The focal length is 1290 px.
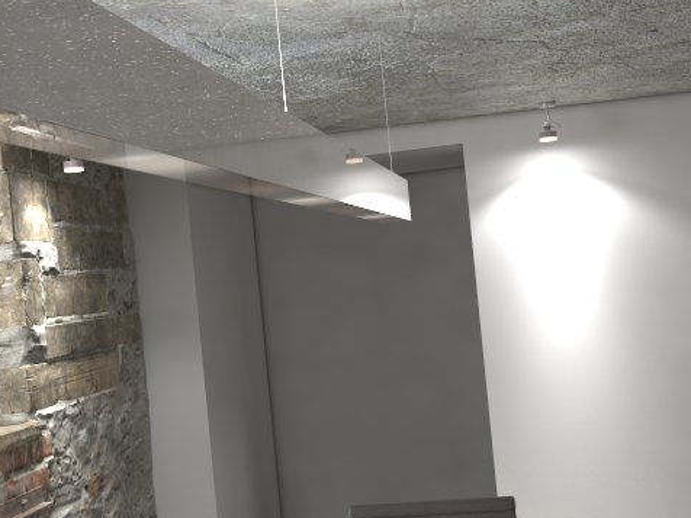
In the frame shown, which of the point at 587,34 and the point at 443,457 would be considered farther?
the point at 443,457

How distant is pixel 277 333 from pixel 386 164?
136 centimetres

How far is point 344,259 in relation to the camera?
7246mm

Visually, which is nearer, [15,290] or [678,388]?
[15,290]

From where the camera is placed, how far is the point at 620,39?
4063 millimetres

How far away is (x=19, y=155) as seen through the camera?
15.7ft

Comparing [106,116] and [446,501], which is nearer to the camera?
[106,116]

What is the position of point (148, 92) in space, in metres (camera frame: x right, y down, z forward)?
(-0.18, -0.15, 1.18)

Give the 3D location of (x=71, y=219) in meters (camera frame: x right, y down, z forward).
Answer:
(-1.12, -0.16, 5.24)

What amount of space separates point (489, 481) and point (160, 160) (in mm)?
6080

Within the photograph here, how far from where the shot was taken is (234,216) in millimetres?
6877

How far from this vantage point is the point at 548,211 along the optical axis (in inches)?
225

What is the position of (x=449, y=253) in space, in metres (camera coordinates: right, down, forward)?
(0.58, -0.03, 7.16)

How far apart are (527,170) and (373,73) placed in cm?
167

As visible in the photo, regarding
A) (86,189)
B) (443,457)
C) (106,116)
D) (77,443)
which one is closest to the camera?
(106,116)

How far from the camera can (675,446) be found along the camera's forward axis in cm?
565

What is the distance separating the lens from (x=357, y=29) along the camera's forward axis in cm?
346

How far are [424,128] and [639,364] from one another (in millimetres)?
1412

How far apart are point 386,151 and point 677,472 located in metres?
1.90

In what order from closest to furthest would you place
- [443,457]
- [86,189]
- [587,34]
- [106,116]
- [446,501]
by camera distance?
[106,116] → [446,501] → [587,34] → [86,189] → [443,457]

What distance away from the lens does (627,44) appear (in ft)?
13.6

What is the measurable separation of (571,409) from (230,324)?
5.99 feet

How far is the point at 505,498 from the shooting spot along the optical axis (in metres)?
3.61
